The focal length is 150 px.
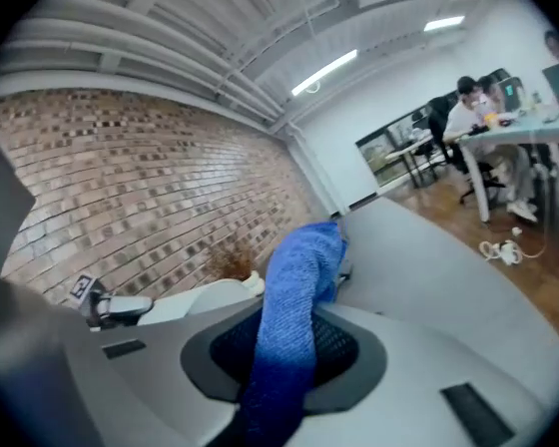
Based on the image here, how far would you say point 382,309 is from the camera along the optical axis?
0.21 meters

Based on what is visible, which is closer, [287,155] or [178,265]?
[178,265]

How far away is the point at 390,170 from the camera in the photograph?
9.617 ft

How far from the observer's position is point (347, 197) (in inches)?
131.67

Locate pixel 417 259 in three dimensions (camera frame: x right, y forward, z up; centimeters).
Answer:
(29.4, 24.6, -7.7)

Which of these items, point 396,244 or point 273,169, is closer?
point 396,244

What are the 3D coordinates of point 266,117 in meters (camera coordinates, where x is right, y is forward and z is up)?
(-0.253, 2.432, 1.960)

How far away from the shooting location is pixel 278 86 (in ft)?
7.38

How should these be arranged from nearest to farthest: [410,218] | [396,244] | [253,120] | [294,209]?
[396,244]
[410,218]
[294,209]
[253,120]

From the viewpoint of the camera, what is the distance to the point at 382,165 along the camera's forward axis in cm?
296.3

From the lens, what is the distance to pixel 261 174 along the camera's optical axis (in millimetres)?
1725

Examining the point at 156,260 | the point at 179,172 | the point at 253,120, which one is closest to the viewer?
the point at 156,260

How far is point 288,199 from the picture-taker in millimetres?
2032

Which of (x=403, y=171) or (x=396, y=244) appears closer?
(x=396, y=244)

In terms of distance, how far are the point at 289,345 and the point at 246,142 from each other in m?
2.12

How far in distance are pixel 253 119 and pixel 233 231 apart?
259.6 cm

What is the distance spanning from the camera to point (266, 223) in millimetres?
1341

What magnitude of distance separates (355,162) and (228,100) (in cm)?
281.5

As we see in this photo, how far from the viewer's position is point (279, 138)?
10.603 ft

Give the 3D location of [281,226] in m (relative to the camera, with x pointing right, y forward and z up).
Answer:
(0.026, 1.541, -0.036)

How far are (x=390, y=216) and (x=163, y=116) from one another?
1613 mm

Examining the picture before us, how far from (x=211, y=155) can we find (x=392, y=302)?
1.42 metres

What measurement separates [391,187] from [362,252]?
11.686 feet
